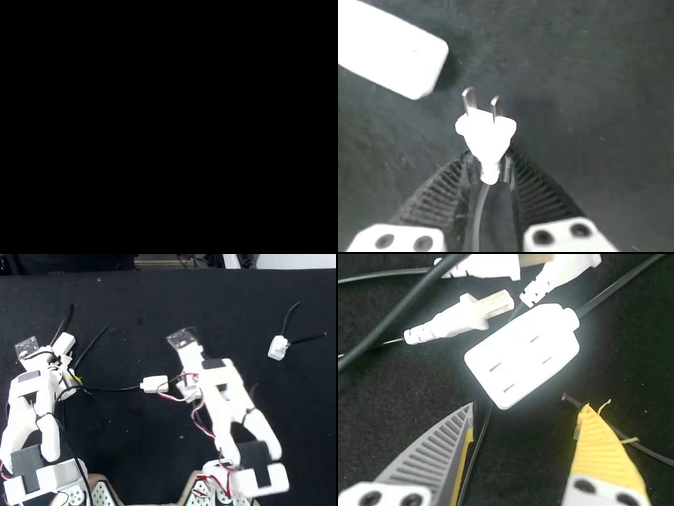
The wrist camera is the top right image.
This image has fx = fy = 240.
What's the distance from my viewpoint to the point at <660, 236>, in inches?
6.5
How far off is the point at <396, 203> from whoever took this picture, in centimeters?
15.1
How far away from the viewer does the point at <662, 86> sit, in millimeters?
133
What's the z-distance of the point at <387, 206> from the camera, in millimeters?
152
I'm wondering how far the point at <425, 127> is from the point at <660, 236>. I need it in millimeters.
174
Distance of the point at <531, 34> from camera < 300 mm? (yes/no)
Yes
